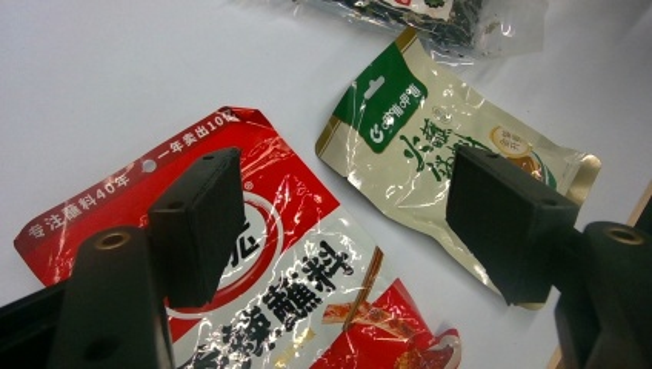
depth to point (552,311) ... 211 millimetres.
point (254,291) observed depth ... 191 millimetres.
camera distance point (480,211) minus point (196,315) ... -90 millimetres.
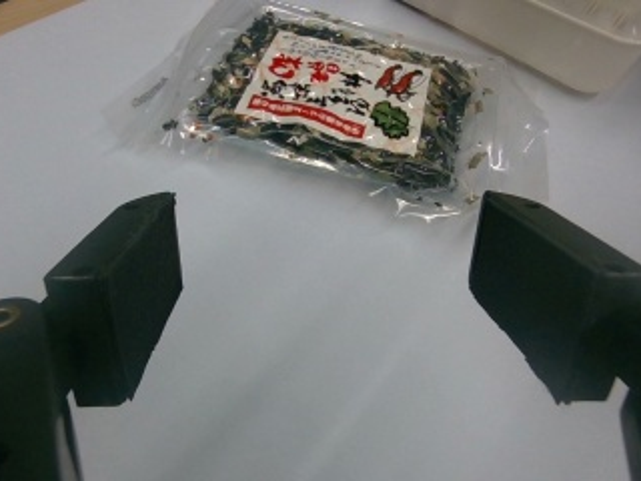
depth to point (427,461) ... 194 millimetres.
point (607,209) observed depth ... 291 millimetres.
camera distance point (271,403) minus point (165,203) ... 107 millimetres.
